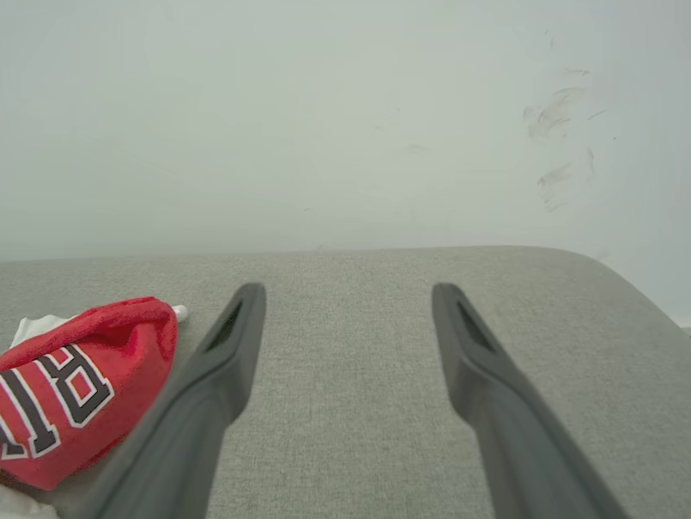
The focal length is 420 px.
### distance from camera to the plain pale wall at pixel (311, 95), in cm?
57.0 cm, roughly.

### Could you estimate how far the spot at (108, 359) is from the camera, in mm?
245 mm from the camera.

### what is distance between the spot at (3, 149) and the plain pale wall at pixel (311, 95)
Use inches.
My estimate is 17.5 in.

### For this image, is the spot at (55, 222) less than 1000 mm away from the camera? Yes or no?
Yes.

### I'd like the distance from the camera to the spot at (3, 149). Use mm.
The depth is 582 mm.

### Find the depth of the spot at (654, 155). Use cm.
63.0 cm or so.

